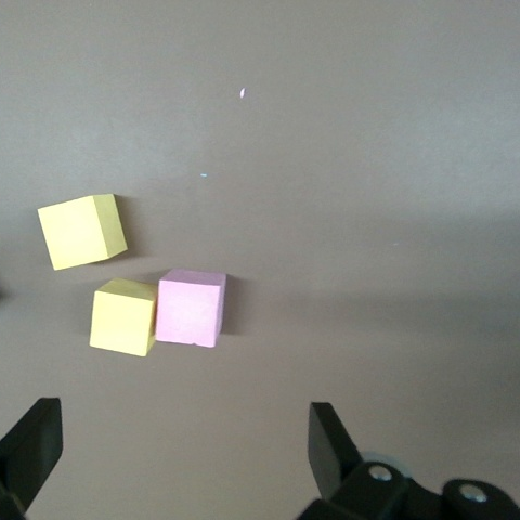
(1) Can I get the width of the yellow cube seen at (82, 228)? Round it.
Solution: 0.08 m.
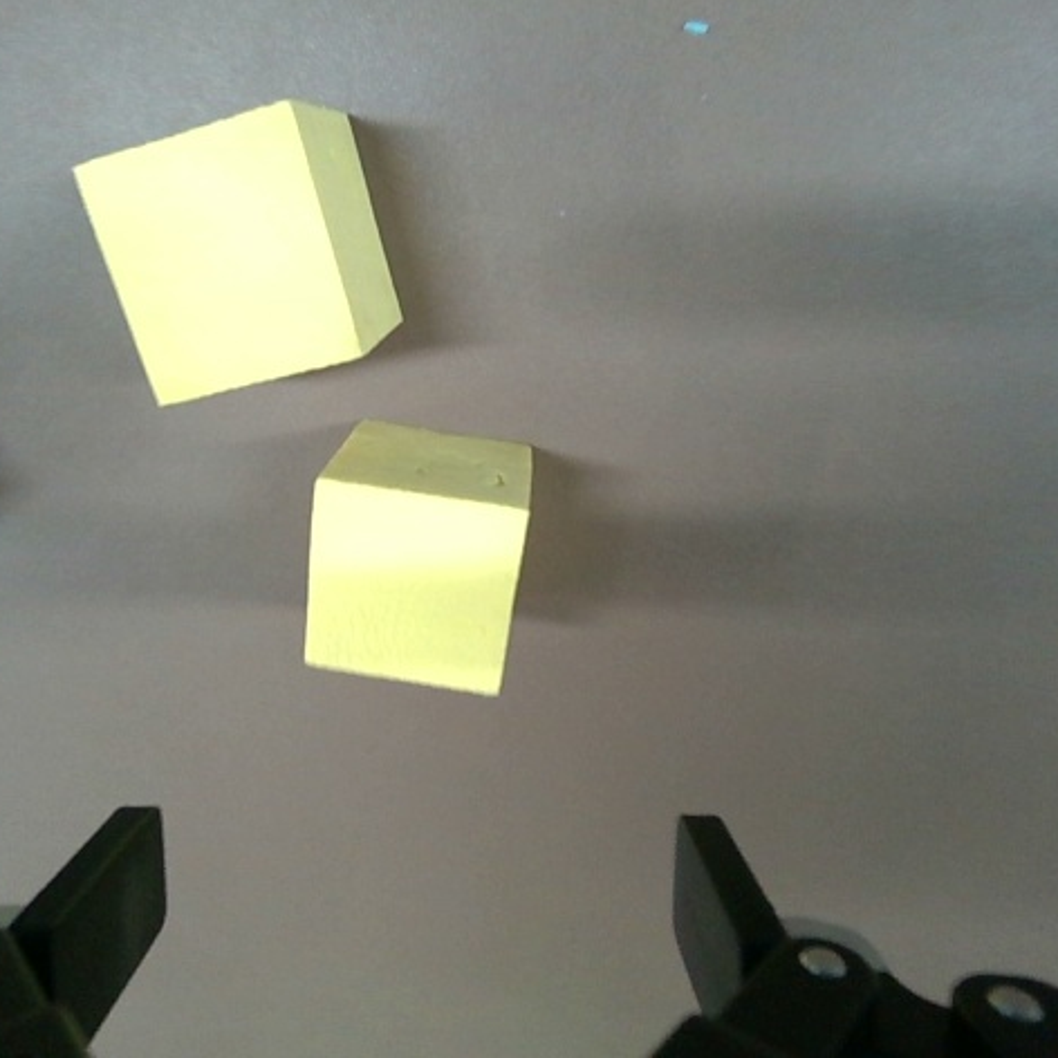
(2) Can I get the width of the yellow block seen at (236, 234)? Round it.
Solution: 0.08 m.
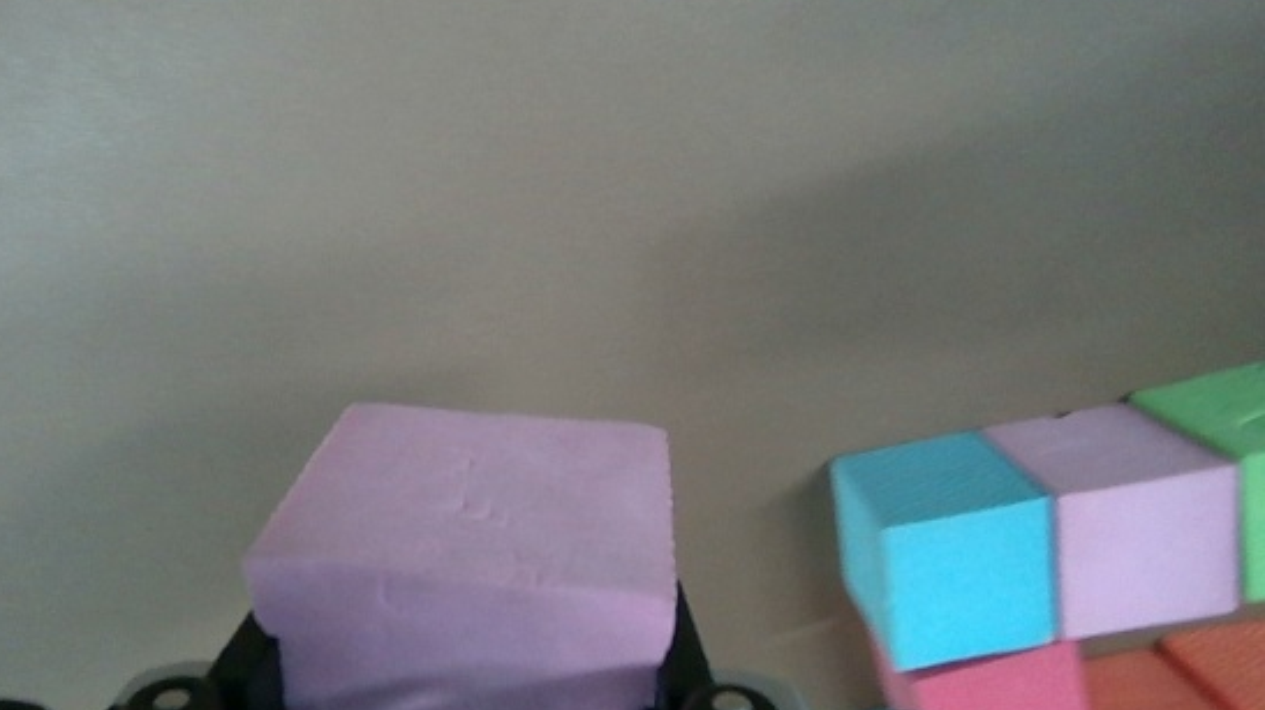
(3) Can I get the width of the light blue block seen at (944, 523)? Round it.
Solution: 0.08 m.
